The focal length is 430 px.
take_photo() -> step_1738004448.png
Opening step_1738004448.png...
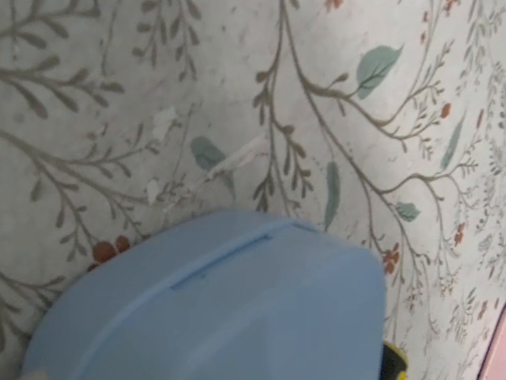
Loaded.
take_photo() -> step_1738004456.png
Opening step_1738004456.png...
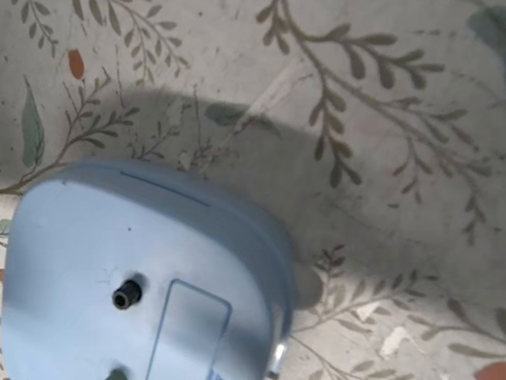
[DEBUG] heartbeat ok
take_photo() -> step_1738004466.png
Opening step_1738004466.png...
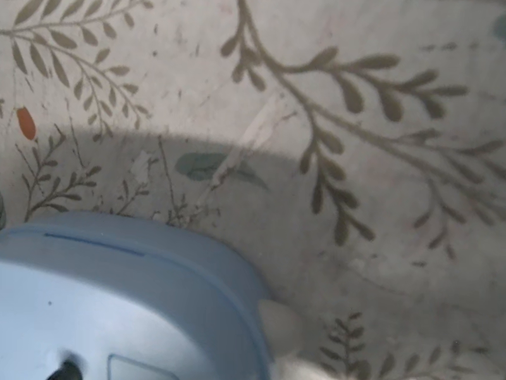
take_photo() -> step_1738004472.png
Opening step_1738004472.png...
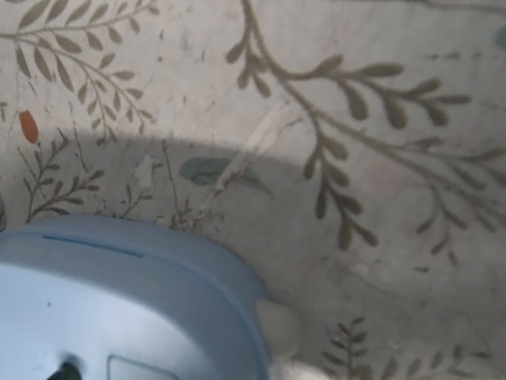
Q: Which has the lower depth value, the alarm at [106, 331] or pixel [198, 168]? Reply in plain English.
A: Looking at the alarm at [106, 331] and pixel [198, 168], the camera sits closer to the alarm at [106, 331].
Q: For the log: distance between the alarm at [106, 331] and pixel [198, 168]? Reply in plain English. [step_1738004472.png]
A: The distance of the alarm at [106, 331] from pixel [198, 168] is about 4.9 centimeters.
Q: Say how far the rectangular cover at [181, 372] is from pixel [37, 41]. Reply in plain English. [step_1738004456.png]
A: Between the rectangular cover at [181, 372] and pixel [37, 41], the distance is 12.4 centimeters.
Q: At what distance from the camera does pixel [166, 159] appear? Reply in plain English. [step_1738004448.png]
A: The depth of pixel [166, 159] is 10.8 centimeters.
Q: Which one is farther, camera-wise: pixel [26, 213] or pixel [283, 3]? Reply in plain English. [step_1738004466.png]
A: In terms of distance to the camera, between pixel [26, 213] and pixel [283, 3] the larger belongs to pixel [26, 213].
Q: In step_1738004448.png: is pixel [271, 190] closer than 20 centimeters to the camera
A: yes
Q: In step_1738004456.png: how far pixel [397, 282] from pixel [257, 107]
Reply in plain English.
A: Taking depth into account, pixel [397, 282] and pixel [257, 107] are 6.5 centimeters apart.
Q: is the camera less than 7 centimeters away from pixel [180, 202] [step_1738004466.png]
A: no
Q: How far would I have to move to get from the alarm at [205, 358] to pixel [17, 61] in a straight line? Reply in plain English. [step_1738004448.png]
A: Taking depth into account, the alarm at [205, 358] and pixel [17, 61] are 6.2 centimeters apart.
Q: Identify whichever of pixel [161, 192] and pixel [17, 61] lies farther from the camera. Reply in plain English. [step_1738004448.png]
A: Between pixel [161, 192] and pixel [17, 61], the one lying at greater depth is pixel [161, 192].
